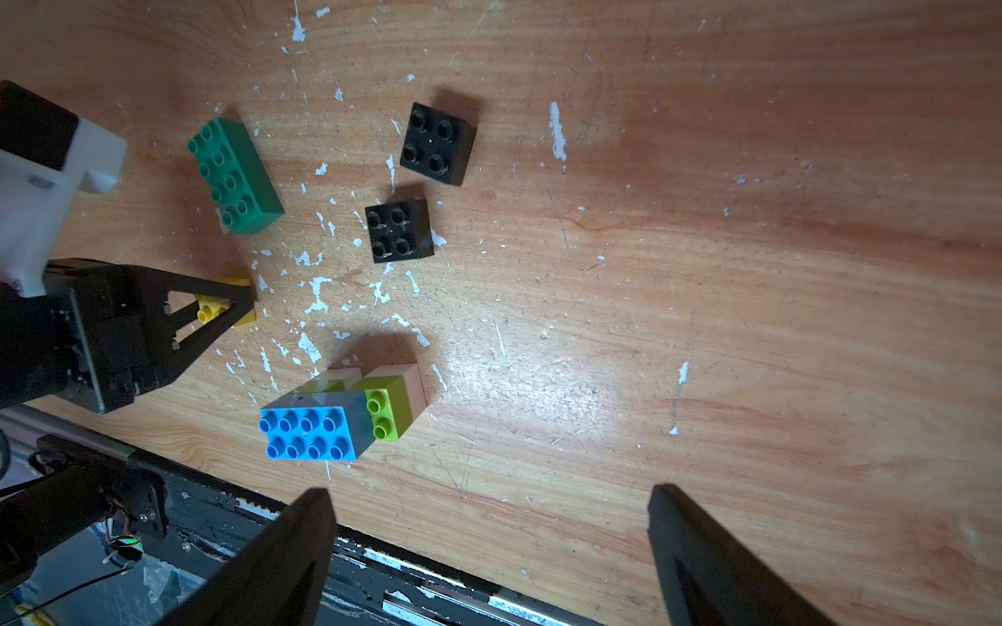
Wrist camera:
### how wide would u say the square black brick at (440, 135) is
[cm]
3.6 cm

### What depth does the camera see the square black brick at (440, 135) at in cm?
18.4 cm

